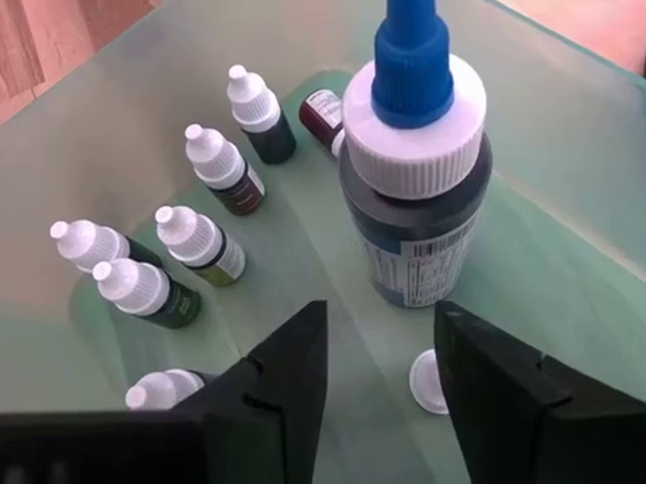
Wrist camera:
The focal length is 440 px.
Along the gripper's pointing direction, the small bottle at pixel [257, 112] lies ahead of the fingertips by 0.08 metres.
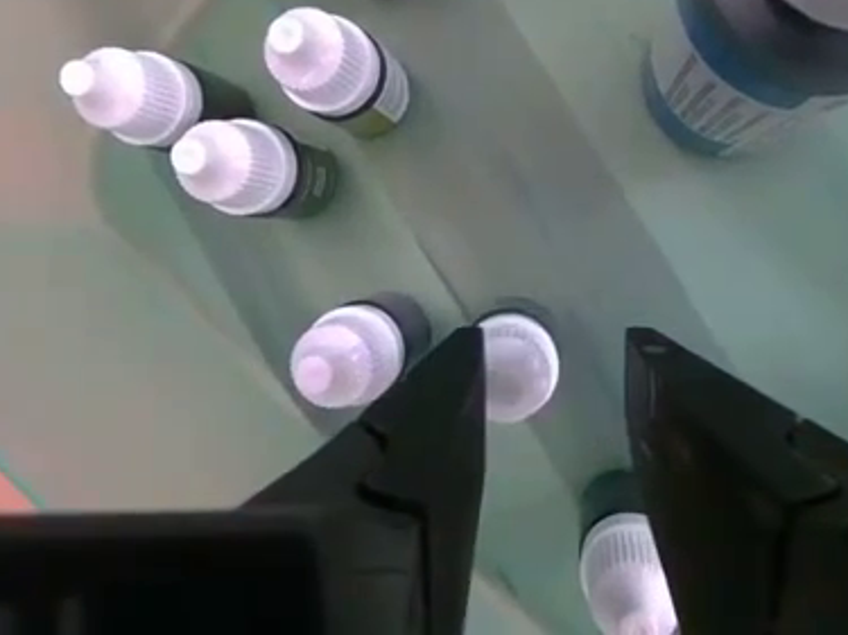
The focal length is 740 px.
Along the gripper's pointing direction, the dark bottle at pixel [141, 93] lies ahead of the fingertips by 0.03 metres.
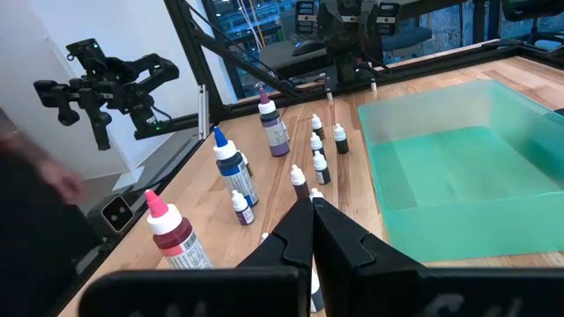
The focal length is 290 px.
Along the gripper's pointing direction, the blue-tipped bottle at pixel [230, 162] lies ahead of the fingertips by 0.24 metres.
